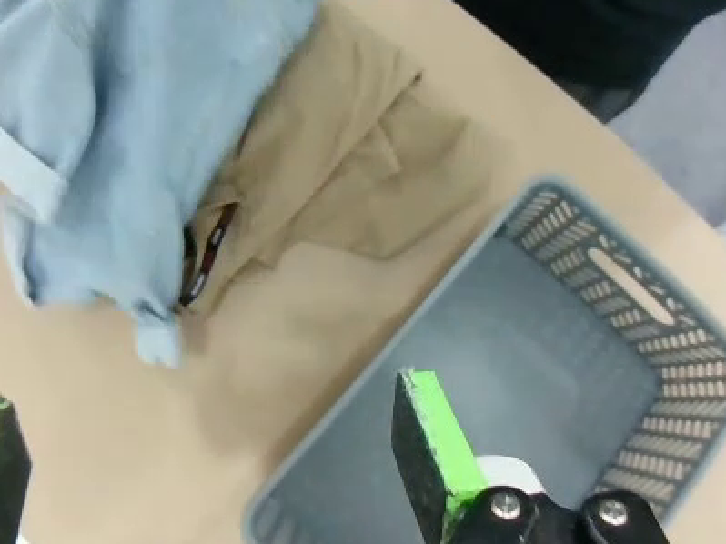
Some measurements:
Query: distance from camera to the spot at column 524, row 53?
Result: 670 mm.
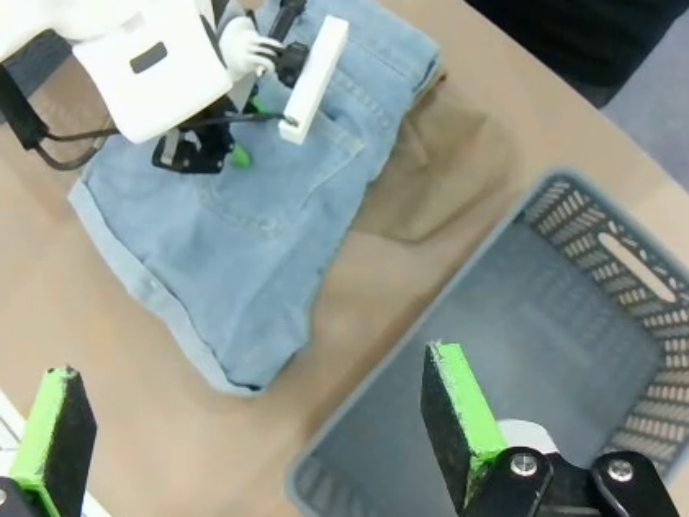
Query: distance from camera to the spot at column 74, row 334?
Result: 512 mm.
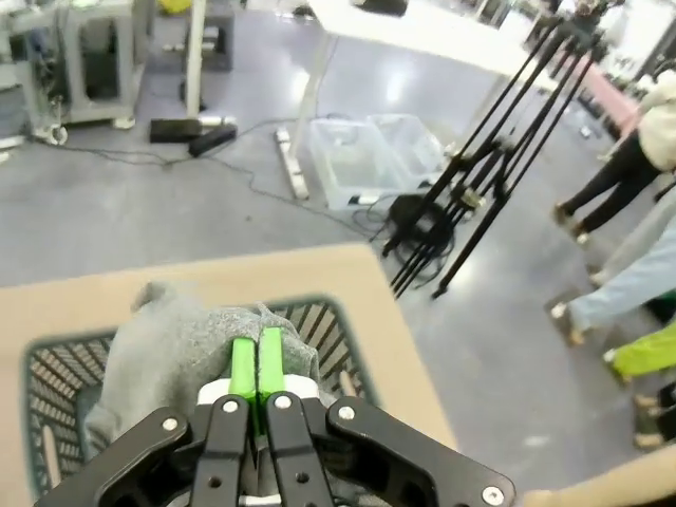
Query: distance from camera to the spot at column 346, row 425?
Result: 90 mm.
